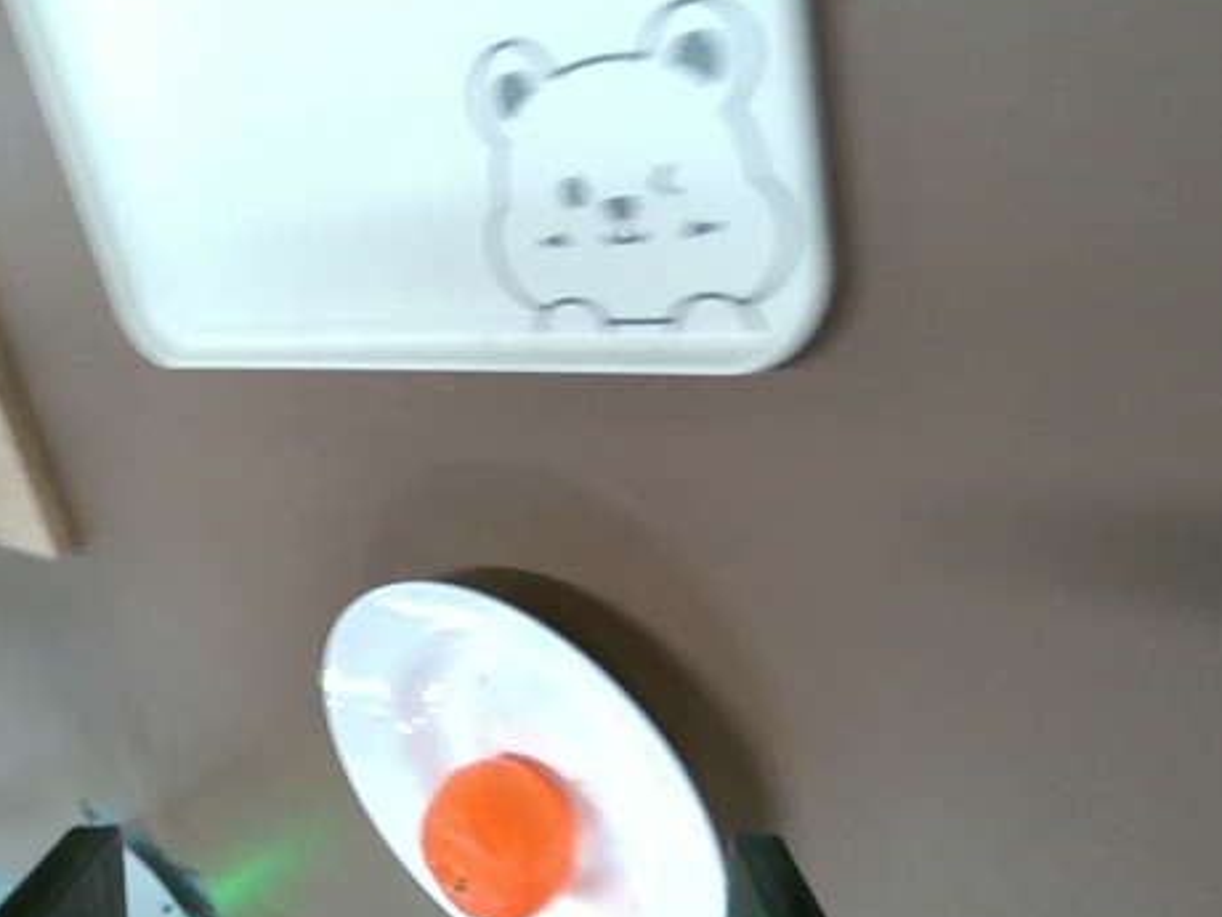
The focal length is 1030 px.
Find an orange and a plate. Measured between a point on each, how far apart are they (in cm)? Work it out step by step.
Orange: pixel (500, 835), depth ≈ 45.2 cm
Plate: pixel (439, 679), depth ≈ 50.2 cm
Gap in the image plane ≈ 6.7 cm
Depth gap = 50.2 - 45.2 = 5.0 cm
Total distance = sqrt(gap in the image plane^2 + depth gap^2) = sqrt(6.7^2 + 5.0^2) = 8.4 cm
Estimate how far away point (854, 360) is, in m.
0.31
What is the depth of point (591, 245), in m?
0.35
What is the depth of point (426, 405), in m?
0.44
